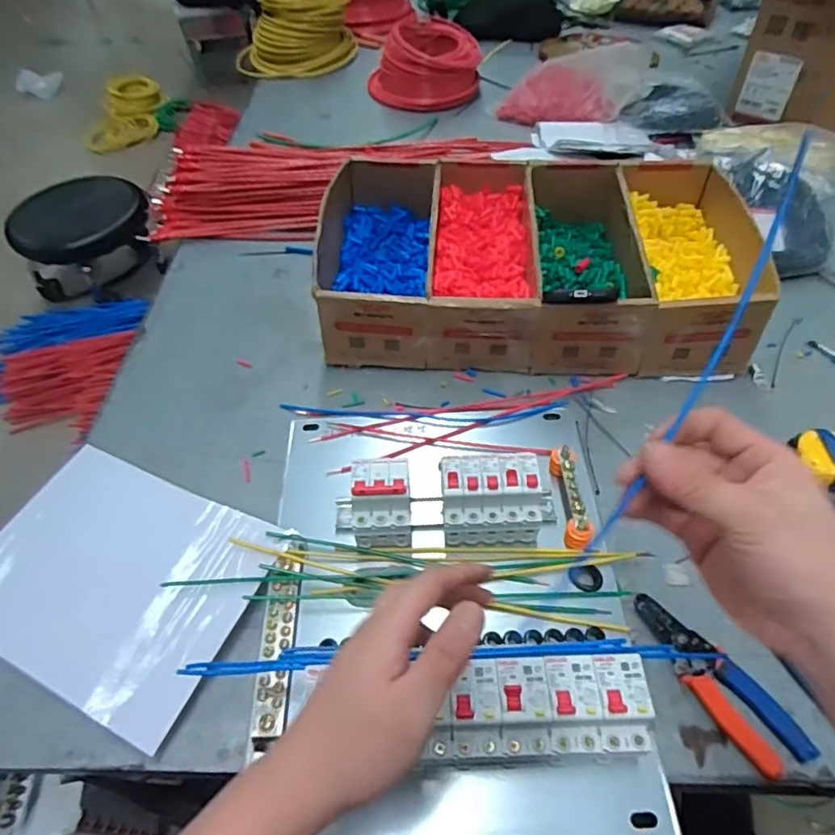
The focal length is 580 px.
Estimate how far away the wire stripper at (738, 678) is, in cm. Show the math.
Edges: (634, 599), (819, 757)
Physical span: about 20.4 cm
Span in pixels = sqrt((819 - 634)^2 + (757 - 599)^2) = 243 px
Distance = focal length * physical span / span in pixels = 580 * 20.4 / 243 = 48.7 cm
